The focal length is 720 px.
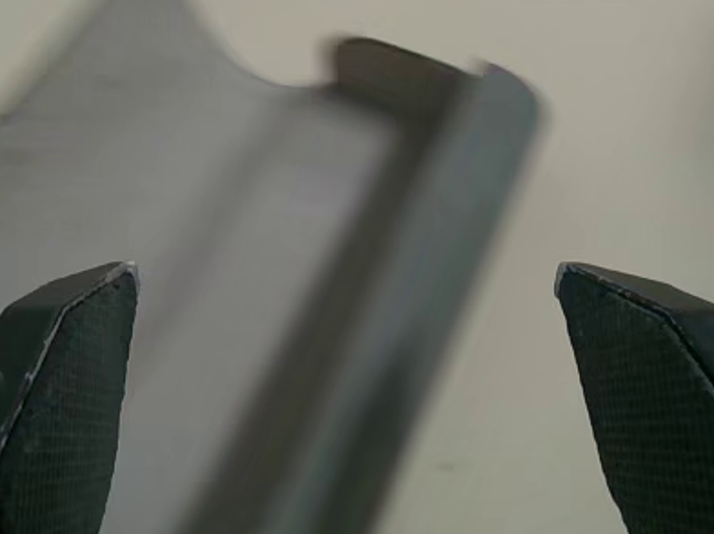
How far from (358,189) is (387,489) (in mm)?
76

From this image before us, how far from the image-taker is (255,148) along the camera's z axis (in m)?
0.186

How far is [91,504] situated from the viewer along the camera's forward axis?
7.9 centimetres

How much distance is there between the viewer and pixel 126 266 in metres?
0.099

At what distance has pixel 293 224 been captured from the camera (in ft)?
0.570

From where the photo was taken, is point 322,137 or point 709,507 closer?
point 709,507

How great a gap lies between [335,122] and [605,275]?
107 millimetres

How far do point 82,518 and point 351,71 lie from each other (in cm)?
14.6

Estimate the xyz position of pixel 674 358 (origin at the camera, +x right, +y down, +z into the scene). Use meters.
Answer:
(0.032, 0.009, 0.077)

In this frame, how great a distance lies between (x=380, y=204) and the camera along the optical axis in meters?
0.174

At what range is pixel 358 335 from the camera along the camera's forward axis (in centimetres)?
15.4

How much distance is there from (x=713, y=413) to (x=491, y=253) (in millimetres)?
94

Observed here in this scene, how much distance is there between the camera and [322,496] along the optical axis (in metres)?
0.129

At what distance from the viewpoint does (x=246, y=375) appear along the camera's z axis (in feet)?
0.498

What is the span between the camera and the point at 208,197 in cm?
17.9

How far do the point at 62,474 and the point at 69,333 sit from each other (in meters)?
0.014

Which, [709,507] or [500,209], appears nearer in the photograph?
[709,507]

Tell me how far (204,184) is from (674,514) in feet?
0.440

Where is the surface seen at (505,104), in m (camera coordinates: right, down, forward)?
(0.037, -0.041, 0.181)

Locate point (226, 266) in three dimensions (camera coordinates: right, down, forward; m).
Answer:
(-0.031, 0.000, 0.168)
